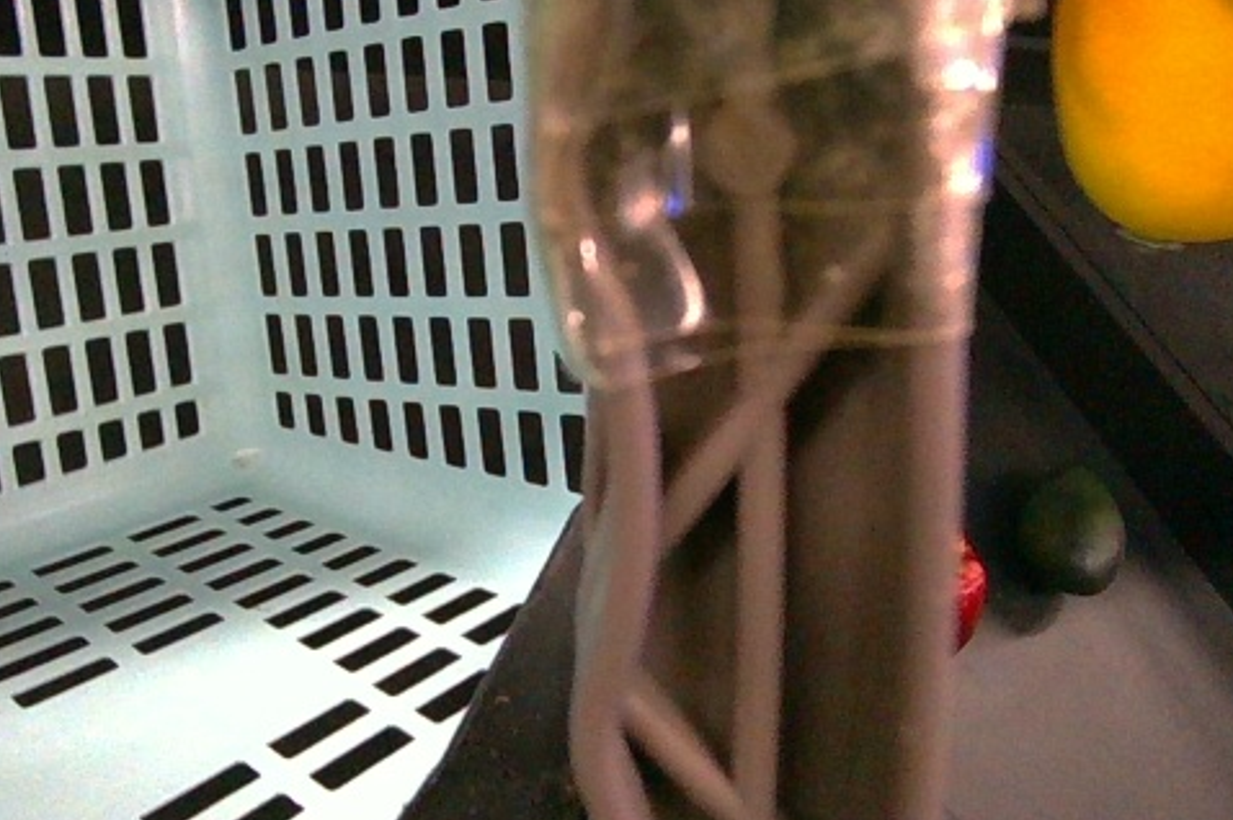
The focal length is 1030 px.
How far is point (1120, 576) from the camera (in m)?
0.73
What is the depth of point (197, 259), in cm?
34.8
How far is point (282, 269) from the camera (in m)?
0.35
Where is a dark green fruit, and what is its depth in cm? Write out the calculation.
Position in the image: (1074, 532)
Opposite edges: (1022, 560), (1121, 510)
Apparent size = sqrt((1121 - 1022)**2 + (560 - 510)**2) = 111 px
Physical size ~ 7.5 cm
Distance from the camera = focal length * physical size / apparent size = 1030 * 7.5 / 111 = 69.6 cm
